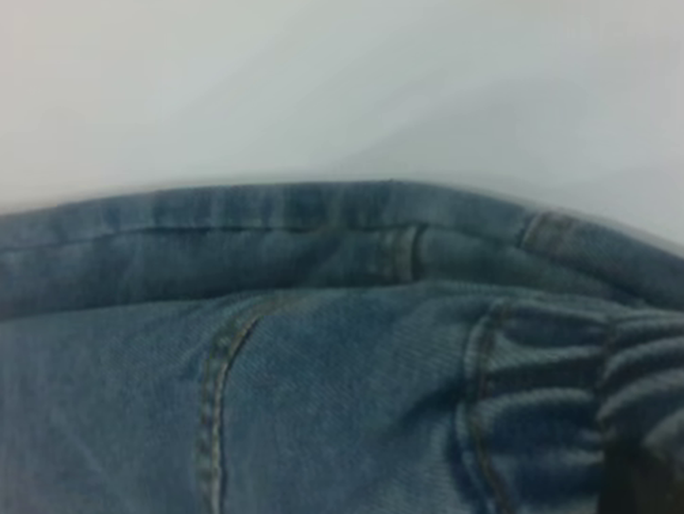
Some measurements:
Say the depth of point (x=601, y=443).
A) 50cm B) 27cm C) 14cm D) 8cm
C) 14cm

Range to point (x=545, y=70)?
A) 34cm B) 21cm C) 13cm D) 55cm
B) 21cm

Is point (x=622, y=161) nearer than 16cm to the camera or not?
A) Yes B) No
B) No

Find the depth of point (x=575, y=170).
A) 14cm B) 21cm C) 32cm
B) 21cm

Taking depth into account, what's the distance between point (x=601, y=443) and point (x=575, y=170)?
A) 9cm B) 15cm
A) 9cm

